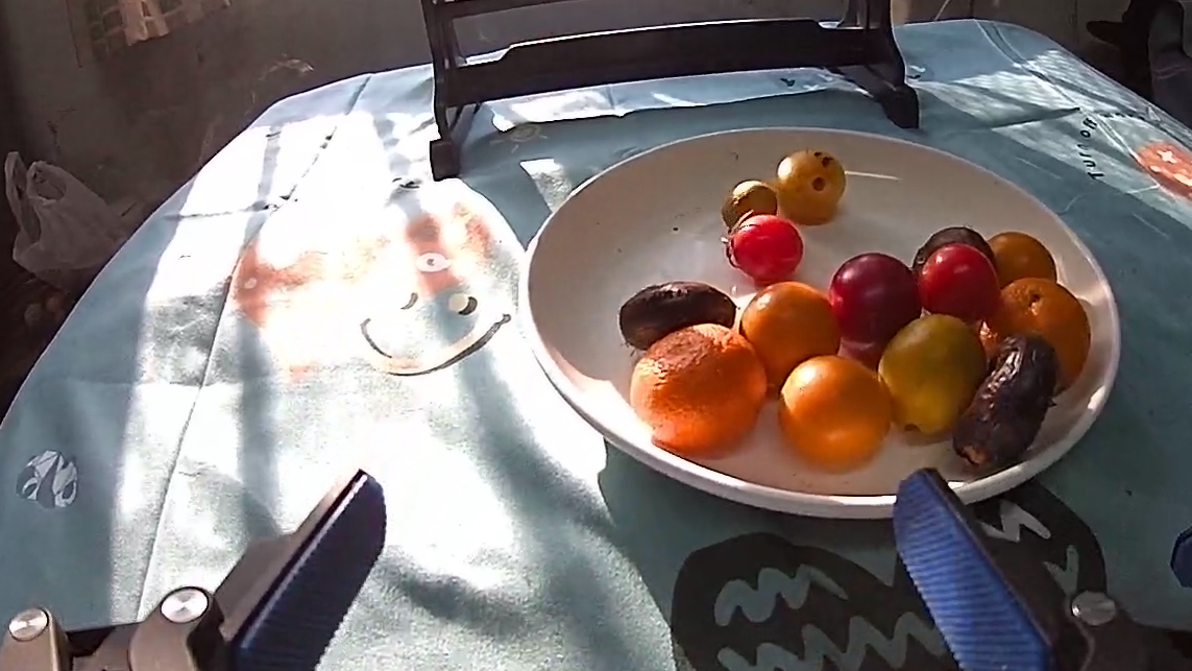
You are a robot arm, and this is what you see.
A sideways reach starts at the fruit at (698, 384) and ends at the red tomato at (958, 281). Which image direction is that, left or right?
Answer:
Right
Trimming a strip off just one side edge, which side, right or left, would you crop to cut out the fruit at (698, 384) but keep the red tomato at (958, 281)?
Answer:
Left
